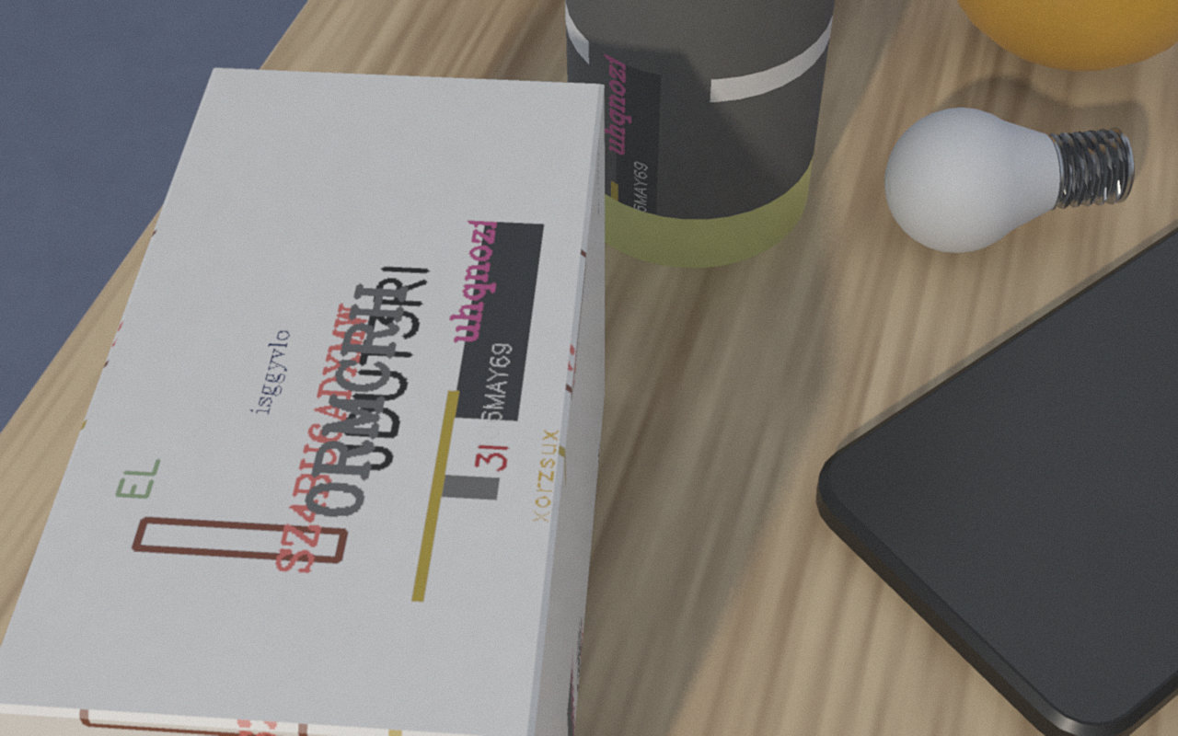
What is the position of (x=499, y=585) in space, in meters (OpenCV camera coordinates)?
(-0.011, 0.027, 0.189)

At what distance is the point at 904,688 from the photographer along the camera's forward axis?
0.270 meters

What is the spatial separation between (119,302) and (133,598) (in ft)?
0.515

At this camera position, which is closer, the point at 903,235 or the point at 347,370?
the point at 347,370

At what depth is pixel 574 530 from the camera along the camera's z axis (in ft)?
0.769

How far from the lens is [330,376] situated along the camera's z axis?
8.29 inches

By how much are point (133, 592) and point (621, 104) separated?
15.7 centimetres

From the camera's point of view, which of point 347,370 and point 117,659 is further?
point 347,370

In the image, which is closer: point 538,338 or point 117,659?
point 117,659

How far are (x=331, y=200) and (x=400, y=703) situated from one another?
0.087 metres

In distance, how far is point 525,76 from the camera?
14.96 inches

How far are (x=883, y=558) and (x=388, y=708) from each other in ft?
0.419

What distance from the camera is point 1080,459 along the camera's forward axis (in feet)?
0.957

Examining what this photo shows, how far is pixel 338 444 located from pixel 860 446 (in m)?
0.126

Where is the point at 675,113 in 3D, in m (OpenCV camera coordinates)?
(0.017, -0.051, 0.304)

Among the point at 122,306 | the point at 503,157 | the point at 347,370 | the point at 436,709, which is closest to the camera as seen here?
the point at 436,709

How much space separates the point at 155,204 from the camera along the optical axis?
154.5cm

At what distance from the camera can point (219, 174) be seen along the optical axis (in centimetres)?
23.7

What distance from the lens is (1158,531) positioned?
0.281m

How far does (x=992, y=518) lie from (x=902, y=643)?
0.030 m

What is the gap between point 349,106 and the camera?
248 millimetres

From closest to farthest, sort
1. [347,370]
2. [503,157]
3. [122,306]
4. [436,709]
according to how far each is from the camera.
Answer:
1. [436,709]
2. [347,370]
3. [503,157]
4. [122,306]

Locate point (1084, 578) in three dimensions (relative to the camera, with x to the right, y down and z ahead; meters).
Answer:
(0.090, 0.038, 0.275)
